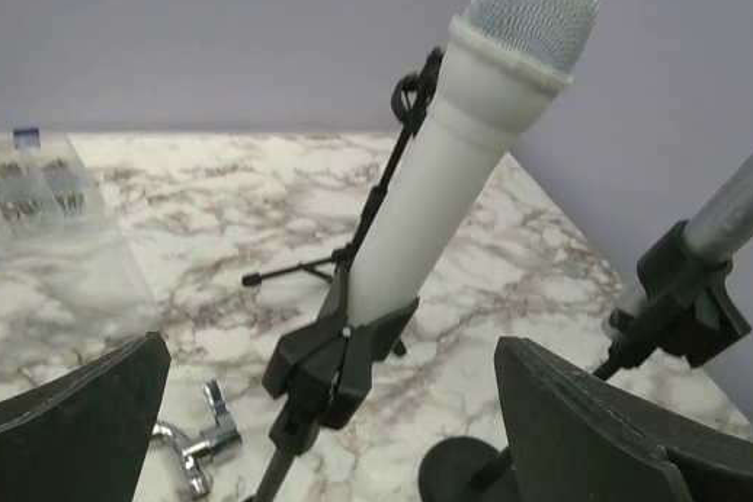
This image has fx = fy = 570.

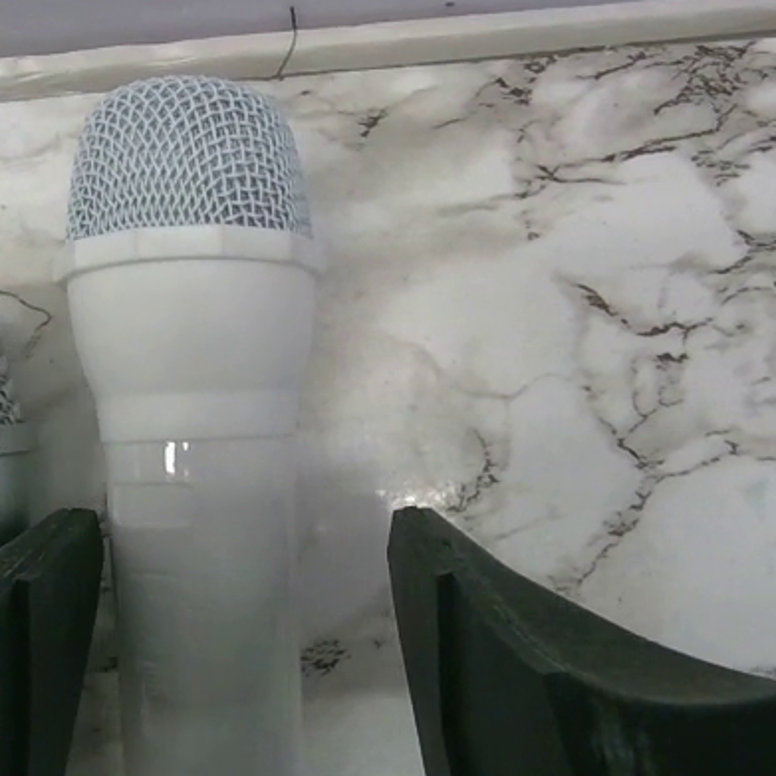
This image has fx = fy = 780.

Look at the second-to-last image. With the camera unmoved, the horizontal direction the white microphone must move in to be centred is left.
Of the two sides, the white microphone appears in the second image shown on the left.
